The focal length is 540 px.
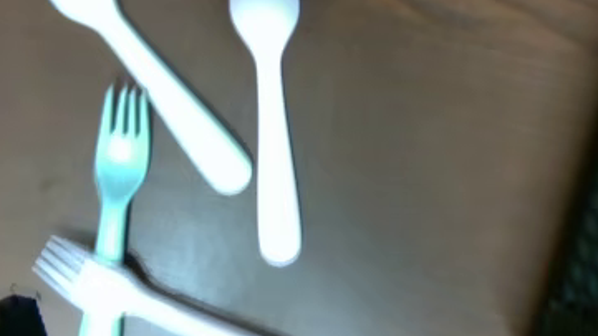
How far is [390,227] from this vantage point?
287 millimetres

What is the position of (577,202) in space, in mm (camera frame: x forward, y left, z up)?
(290, -148, -18)

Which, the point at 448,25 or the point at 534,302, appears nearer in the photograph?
the point at 448,25

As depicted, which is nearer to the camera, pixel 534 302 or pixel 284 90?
pixel 284 90

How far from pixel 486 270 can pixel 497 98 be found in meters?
0.092

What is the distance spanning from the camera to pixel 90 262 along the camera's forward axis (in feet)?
0.910

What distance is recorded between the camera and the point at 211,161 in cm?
27.2

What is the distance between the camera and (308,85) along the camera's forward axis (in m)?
0.270

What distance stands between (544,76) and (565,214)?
0.245ft

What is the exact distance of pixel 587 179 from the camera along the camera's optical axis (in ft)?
0.946

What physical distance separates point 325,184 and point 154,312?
11.2 cm

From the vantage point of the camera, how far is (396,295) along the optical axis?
294 millimetres

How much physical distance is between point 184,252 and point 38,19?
13.8cm

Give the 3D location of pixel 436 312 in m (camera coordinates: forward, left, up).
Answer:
(0.297, -0.074, -0.078)

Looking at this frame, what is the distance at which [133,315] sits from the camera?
287 millimetres

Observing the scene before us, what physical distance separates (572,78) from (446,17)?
7.4 centimetres

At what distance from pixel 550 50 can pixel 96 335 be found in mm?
278

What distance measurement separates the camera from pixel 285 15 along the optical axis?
0.851ft

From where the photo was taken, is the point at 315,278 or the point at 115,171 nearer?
the point at 115,171

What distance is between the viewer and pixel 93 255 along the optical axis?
0.912ft

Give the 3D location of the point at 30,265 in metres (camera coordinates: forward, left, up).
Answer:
(0.278, 0.139, -0.051)
